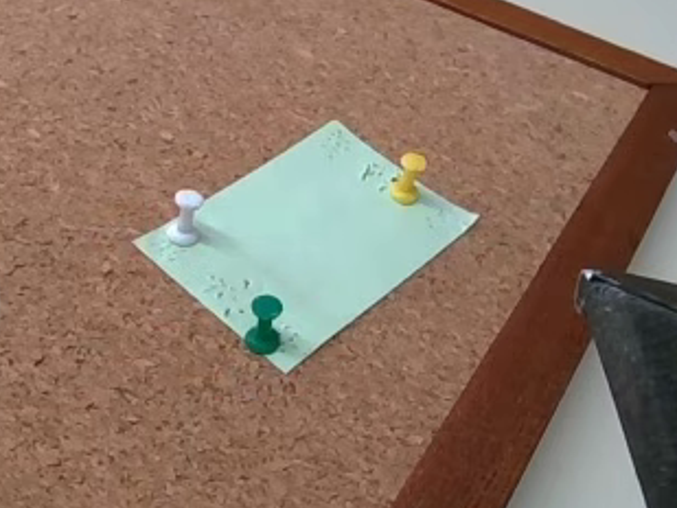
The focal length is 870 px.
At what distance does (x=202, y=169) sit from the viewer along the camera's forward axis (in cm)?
22.8

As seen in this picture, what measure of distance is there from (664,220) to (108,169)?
0.16m

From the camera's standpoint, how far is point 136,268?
19.8cm

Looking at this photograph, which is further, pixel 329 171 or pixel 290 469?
pixel 329 171

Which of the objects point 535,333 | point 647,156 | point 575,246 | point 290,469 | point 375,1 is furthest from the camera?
point 375,1

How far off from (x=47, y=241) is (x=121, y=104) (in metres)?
0.06

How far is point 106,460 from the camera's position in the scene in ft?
0.53

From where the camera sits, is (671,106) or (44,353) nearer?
(44,353)

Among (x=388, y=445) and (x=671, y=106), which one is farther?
(x=671, y=106)

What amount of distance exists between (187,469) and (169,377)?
22 millimetres

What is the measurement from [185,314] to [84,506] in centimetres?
5.1

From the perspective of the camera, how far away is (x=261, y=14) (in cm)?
29.0

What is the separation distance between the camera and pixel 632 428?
0.326 ft

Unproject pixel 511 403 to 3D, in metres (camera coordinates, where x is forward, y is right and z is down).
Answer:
(0.192, 0.036, 0.032)

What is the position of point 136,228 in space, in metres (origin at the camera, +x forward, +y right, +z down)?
(0.207, -0.049, -0.006)

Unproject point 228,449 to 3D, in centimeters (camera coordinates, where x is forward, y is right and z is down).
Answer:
(17.0, -2.2, 3.9)

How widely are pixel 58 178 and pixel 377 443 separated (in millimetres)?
104

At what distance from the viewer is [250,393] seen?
0.18 metres

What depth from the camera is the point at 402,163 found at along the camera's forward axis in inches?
8.98

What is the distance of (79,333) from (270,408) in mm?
44

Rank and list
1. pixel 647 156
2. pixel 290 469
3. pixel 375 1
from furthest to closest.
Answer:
pixel 375 1 > pixel 647 156 > pixel 290 469

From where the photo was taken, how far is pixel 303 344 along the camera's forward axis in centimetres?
19.2

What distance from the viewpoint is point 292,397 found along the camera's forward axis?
7.16 inches
